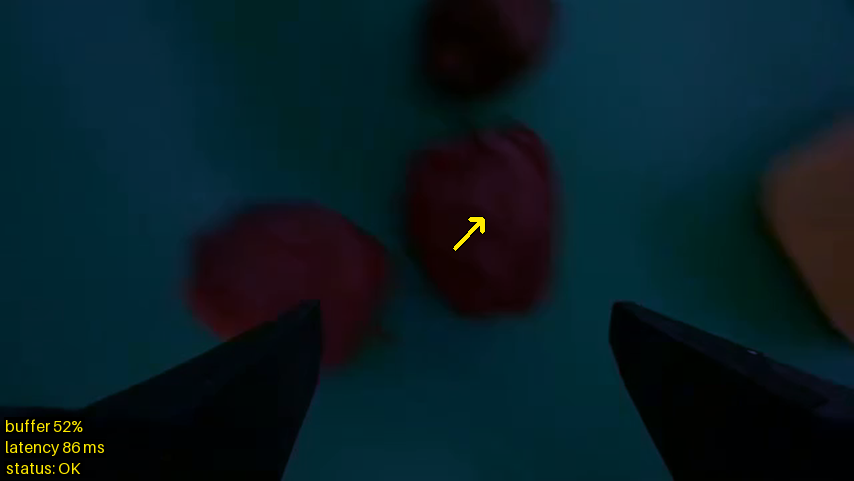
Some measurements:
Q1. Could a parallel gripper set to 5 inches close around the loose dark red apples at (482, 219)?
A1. Yes.

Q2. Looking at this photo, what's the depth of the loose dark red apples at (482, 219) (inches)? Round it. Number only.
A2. 7

